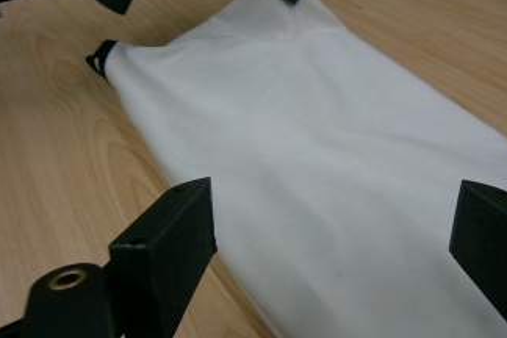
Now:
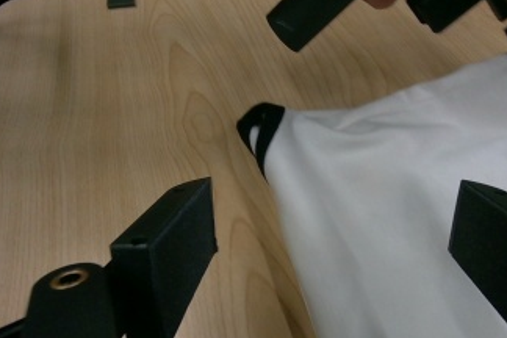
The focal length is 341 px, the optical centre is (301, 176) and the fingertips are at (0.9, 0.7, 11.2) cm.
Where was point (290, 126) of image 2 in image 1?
[123, 52]
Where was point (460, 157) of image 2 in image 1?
[250, 51]
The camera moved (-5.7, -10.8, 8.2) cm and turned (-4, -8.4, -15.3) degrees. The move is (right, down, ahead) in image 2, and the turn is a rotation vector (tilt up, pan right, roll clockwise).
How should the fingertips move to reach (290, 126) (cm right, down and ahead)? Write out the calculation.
Match in image 1: (123, 52)
Lens distortion: small
Corrected for the turn = (123, 52) rotated by (4, 8.4, 15.3) degrees = (218, -3)
Shift in y = -3 - 126 = -129 px
Pixels from centre = -3 - 176 = -179 px
Depth = (focal length × move down - pixels from centre × move ahead) / shift = (341 × (-10.8) - (-179) × 8.2) / (-129) = (-3682.8 - (-1467.8)) / (-129) = -2215 / (-129) = 17.2 cm
Right of the camera = (x - centre x) × depth / focal length = (290 - 301) × 17.2 / 341 = -0.6 cm
Down from the camera = (y - centre y) × depth / focal length = (126 - 176) × 17.2 / 341 = -2.5 cm
From the fingertips = (right, down, depth) - fingertips = (-0.6, -2.5, 17.2) - (0.9, 0.7, 11.2) = (-1.5, -3.2, 6.0) cm
Between the fingers? no
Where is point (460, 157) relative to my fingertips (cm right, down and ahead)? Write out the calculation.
Match in image 1: (250, 51)
Lens distortion: small
Corrected for the turn = (250, 51) rotated by (4, 8.4, 15.3) degrees = (338, 21)
Shift in y = 21 - 157 = -136 px
Pixels from centre = 21 - 176 = -155 px
Depth = (focal length × move down - pixels from centre × move ahead) / shift = (341 × (-10.8) - (-155) × 8.2) / (-136) = (-3682.8 - (-1271)) / (-136) = -2411.8 / (-136) = 17.7 cm
Right of the camera = (x - centre x) × depth / focal length = (460 - 301) × 17.7 / 341 = 8.3 cm
Down from the camera = (y - centre y) × depth / focal length = (157 - 176) × 17.7 / 341 = -1.0 cm
From the fingertips = (right, down, depth) - fingertips = (8.3, -1.0, 17.7) - (0.9, 0.7, 11.2) = (7.4, -1.7, 6.5) cm
Between the fingers? no
